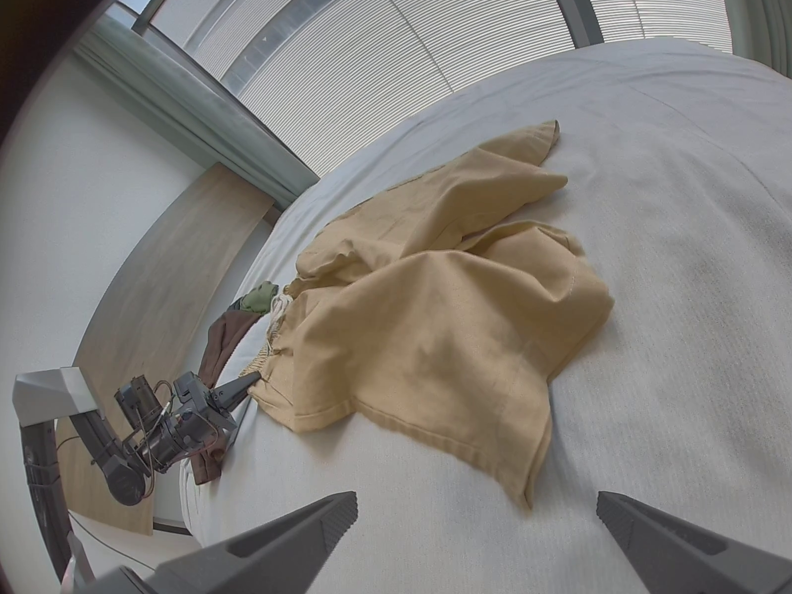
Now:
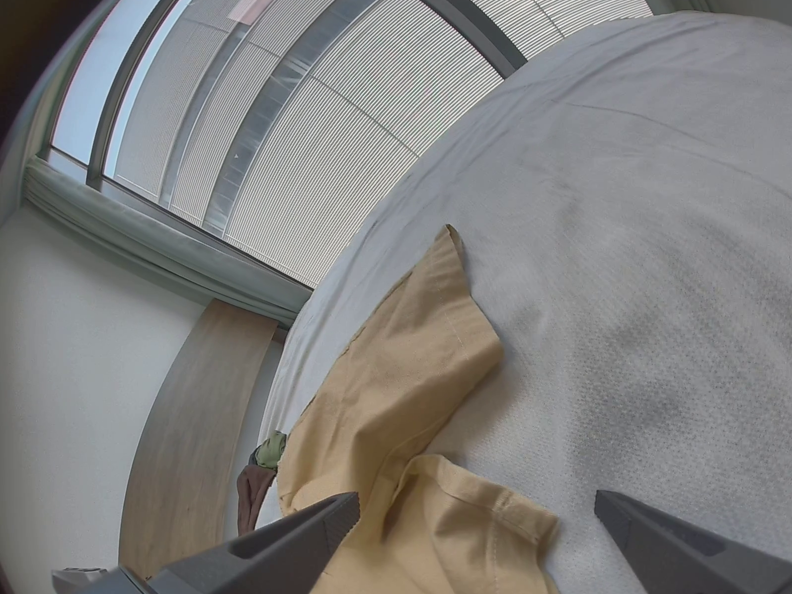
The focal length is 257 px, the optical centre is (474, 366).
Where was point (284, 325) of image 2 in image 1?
[281, 204]
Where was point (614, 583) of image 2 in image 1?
[628, 283]
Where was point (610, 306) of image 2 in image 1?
[630, 176]
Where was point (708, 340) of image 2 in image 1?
[677, 193]
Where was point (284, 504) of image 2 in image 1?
[283, 322]
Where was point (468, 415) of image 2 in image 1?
[529, 214]
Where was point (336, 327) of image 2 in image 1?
[367, 191]
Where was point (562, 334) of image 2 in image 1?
[600, 183]
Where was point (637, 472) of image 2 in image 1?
[638, 233]
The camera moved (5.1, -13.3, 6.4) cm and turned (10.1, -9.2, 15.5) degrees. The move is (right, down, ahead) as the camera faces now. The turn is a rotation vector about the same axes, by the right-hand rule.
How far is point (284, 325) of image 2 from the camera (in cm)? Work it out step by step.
Same point in image 1: (281, 204)
Lens distortion: too large to triangulate
Depth by eye ≈ 119.5 cm
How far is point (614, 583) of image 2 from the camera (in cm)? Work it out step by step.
Same point in image 1: (628, 283)
Lens distortion: too large to triangulate
Depth by eye ≈ 6.9 cm
